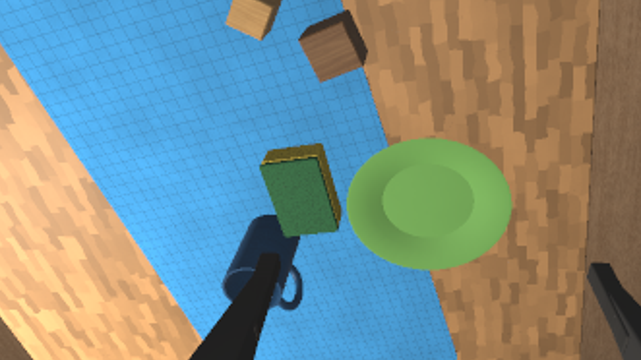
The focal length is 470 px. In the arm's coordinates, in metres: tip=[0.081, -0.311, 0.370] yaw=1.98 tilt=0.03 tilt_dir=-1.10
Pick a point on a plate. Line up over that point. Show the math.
Plate: pixel (428, 204)
Going straight down, the gripper lands at: (422, 17)
Offset right in the picture ≈ 0.020 m
Offset up in the picture ≈ -0.219 m
Picture right, in the arm's axes = (cos(yaw), sin(yaw)) = (cos(1.98), sin(1.98)) = (-0.398, 0.917)
Picture up, in the arm's axes = (-sin(yaw), cos(yaw)) = (-0.917, -0.398)
Move = offset right × picture right + offset up × picture up = 0.020 × (-0.398, 0.917) + (-0.219) × (-0.917, -0.398) = (0.193, 0.106) m
Target = tip + move = (0.081, -0.311) + (0.193, 0.106) = (0.274, -0.205) m
Length of the move = √(0.193² + 0.106²) = 0.220 m
Already lined up (within 0.02 m)? 0.220 ≥ 0.02, so no
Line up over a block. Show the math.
Block: pixel (334, 45)
Going straight down, the gripper lands at: (422, 17)
Offset right in the picture ≈ -0.079 m
Offset up in the picture ≈ -0.016 m
Picture right, in the arm's axes = (cos(yaw), sin(yaw)) = (cos(1.98), sin(1.98)) = (-0.398, 0.917)
Picture up, in the arm's axes = (-sin(yaw), cos(yaw)) = (-0.917, -0.398)
Move = offset right × picture right + offset up × picture up = -0.079 × (-0.398, 0.917) + (-0.016) × (-0.917, -0.398) = (0.046, -0.066) m
Target = tip + move = (0.081, -0.311) + (0.046, -0.066) = (0.127, -0.377) m
Length of the move = √(0.046² + (-0.066)²) = 0.080 m
Already lined up (within 0.02 m)? 0.080 ≥ 0.02, so no
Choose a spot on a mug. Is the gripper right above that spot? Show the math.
Mug: pixel (246, 256)
Going straight down, the gripper lands at: (422, 17)
Offset right in the picture ≈ -0.179 m
Offset up in the picture ≈ -0.250 m
Picture right, in the arm's axes = (cos(yaw), sin(yaw)) = (cos(1.98), sin(1.98)) = (-0.398, 0.917)
Picture up, in the arm's axes = (-sin(yaw), cos(yaw)) = (-0.917, -0.398)
Move = offset right × picture right + offset up × picture up = -0.179 × (-0.398, 0.917) + (-0.250) × (-0.917, -0.398) = (0.300, -0.065) m
Target = tip + move = (0.081, -0.311) + (0.300, -0.065) = (0.381, -0.376) m
Length of the move = √(0.300² + (-0.065)²) = 0.307 m
Lined up (within 0.02 m)? 0.307 ≥ 0.02, so no
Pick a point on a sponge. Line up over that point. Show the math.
Sponge: pixel (303, 190)
Going straight down, the gripper lands at: (422, 17)
Offset right in the picture ≈ -0.121 m
Offset up in the picture ≈ -0.185 m
Picture right, in the arm's axes = (cos(yaw), sin(yaw)) = (cos(1.98), sin(1.98)) = (-0.398, 0.917)
Picture up, in the arm's axes = (-sin(yaw), cos(yaw)) = (-0.917, -0.398)
Move = offset right × picture right + offset up × picture up = -0.121 × (-0.398, 0.917) + (-0.185) × (-0.917, -0.398) = (0.218, -0.037) m
Target = tip + move = (0.081, -0.311) + (0.218, -0.037) = (0.299, -0.348) m
Length of the move = √(0.218² + (-0.037)²) = 0.221 m
Already lined up (within 0.02 m)? 0.221 ≥ 0.02, so no
